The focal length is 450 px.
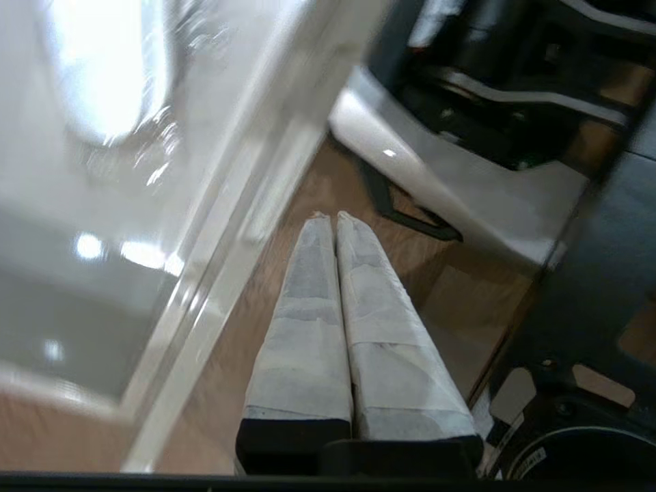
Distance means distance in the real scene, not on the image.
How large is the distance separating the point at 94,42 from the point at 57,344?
27.8 cm

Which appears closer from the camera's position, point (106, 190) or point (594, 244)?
point (594, 244)

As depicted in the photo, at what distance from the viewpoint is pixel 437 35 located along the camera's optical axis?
1.983 feet

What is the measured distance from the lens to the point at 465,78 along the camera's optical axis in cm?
60.6

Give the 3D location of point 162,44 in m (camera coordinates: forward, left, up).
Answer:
(0.412, 0.156, 0.190)

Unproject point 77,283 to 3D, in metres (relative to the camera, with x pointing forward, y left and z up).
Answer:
(0.467, 0.274, -0.041)

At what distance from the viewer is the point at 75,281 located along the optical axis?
0.468 meters

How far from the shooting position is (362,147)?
0.639 m

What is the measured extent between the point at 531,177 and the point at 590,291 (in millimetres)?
477

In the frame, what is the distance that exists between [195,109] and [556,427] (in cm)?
39.6

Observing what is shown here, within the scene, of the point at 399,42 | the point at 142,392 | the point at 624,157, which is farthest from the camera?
the point at 399,42

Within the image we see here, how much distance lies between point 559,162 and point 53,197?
0.653 metres

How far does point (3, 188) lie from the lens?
426mm

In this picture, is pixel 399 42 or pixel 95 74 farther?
pixel 399 42

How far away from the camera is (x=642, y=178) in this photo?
226 millimetres

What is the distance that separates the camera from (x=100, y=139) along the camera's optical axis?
43.1 centimetres

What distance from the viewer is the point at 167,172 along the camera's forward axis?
45.3 centimetres

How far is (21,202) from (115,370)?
0.687ft

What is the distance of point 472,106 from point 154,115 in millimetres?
422

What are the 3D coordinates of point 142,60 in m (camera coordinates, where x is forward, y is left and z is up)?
(0.415, 0.177, 0.177)

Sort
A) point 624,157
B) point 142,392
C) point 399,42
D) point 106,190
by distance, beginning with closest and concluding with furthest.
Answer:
point 624,157
point 142,392
point 106,190
point 399,42

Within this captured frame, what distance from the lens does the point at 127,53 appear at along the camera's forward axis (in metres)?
0.411

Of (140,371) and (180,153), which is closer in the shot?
(140,371)
